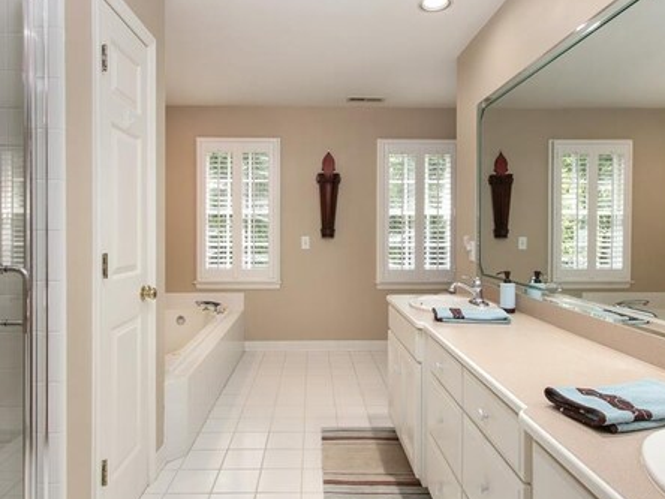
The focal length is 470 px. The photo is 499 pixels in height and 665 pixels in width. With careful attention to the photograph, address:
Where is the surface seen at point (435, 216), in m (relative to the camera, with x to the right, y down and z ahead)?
(1.08, -0.34, 4.87)

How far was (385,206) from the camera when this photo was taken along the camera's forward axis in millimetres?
4881

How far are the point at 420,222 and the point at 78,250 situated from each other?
3714 millimetres

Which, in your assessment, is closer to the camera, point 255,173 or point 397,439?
point 397,439

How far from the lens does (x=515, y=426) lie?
108 cm

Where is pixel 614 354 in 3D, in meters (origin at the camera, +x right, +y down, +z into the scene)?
(0.95, 0.35, 1.53)

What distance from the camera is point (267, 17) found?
2.82 metres

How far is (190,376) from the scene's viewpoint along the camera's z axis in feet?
8.83

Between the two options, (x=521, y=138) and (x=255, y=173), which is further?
(x=255, y=173)

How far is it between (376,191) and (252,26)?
7.60 feet

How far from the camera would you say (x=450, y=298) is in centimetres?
274

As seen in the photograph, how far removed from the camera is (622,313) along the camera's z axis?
1585mm

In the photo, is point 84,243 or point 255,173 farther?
point 255,173

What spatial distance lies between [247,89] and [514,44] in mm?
2545

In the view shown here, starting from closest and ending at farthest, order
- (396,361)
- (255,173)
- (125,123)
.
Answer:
(125,123) < (396,361) < (255,173)

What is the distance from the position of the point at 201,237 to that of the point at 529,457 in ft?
14.0

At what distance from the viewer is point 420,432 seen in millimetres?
2103

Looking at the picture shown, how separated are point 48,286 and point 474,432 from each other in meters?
1.42

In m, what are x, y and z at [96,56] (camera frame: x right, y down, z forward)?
(-0.86, -0.71, 1.76)

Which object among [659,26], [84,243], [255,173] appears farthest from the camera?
[255,173]

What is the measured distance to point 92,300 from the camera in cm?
172

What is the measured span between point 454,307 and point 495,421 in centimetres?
110

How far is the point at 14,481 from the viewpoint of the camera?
155cm
